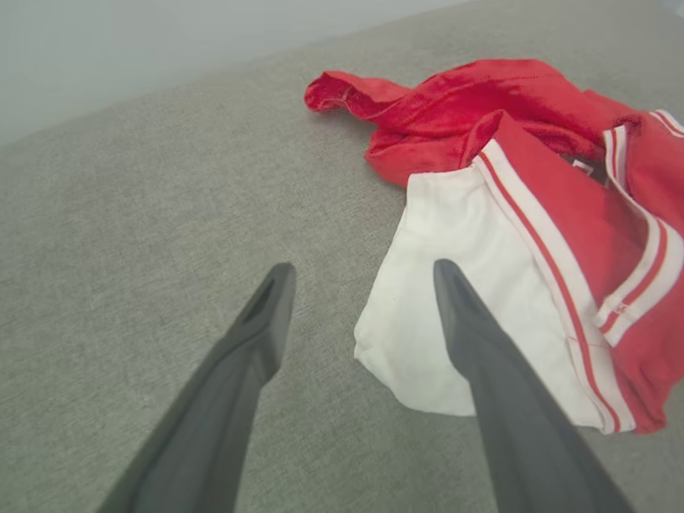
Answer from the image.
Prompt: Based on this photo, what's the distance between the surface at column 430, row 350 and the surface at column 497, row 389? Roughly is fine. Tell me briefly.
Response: About 4 inches.

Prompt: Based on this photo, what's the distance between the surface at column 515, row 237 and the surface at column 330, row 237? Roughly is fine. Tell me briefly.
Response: About 4 inches.

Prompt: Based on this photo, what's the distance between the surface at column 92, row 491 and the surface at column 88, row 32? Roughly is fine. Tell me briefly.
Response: About 18 inches.

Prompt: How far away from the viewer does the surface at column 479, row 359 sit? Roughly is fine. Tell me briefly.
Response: About 3 inches from the camera.

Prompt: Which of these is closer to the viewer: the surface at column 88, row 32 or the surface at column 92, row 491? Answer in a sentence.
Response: The nearer one is the surface at column 92, row 491.

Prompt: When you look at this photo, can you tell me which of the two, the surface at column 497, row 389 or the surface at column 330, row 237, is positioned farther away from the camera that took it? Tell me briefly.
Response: Probably the surface at column 330, row 237.

